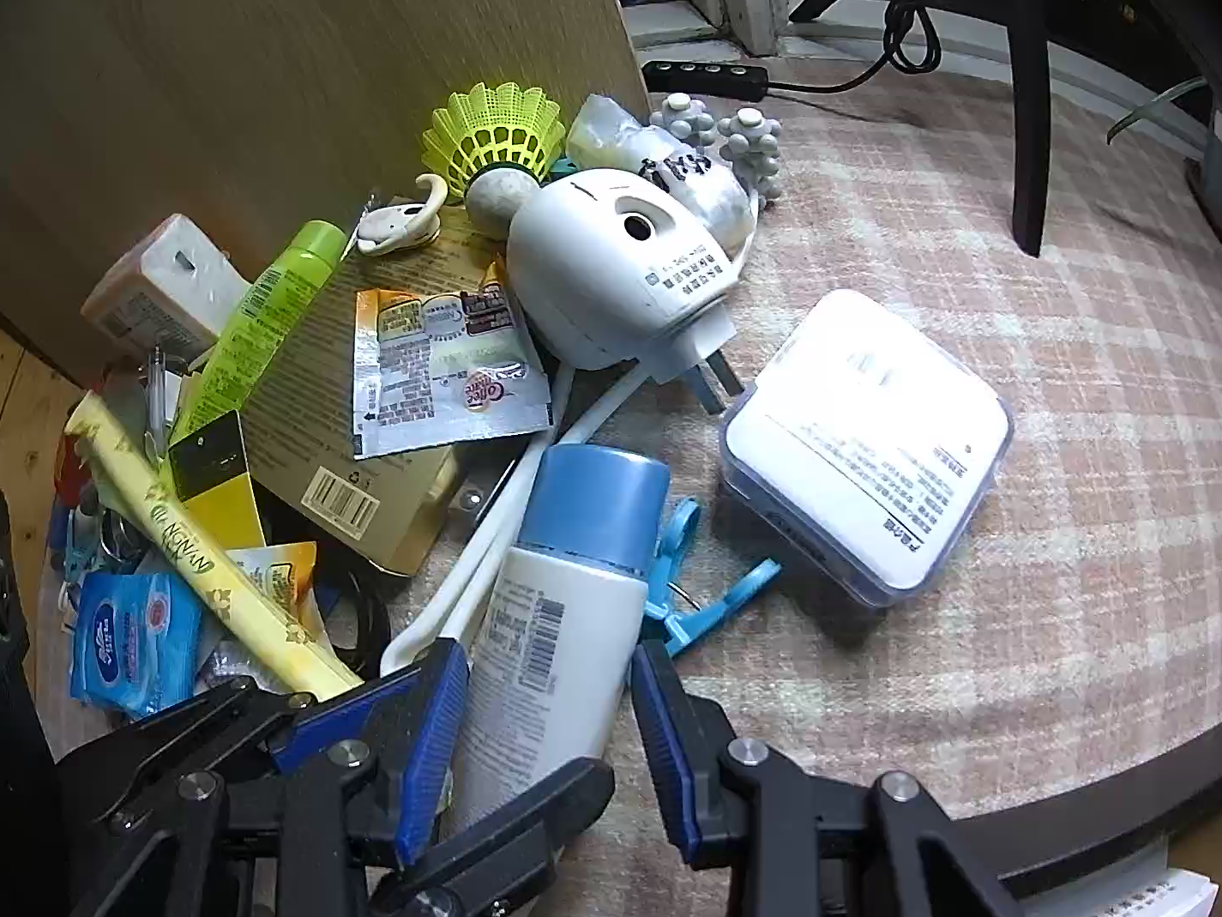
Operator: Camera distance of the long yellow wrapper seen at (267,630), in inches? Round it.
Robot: Looks like 6 in.
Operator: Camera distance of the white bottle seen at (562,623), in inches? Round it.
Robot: Looks like 4 in.
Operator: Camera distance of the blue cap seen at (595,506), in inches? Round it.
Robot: Looks like 5 in.
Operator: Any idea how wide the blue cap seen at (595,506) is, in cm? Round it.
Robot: Close to 3 cm.
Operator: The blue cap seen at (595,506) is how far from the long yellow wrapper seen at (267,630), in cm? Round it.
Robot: Just about 11 cm.
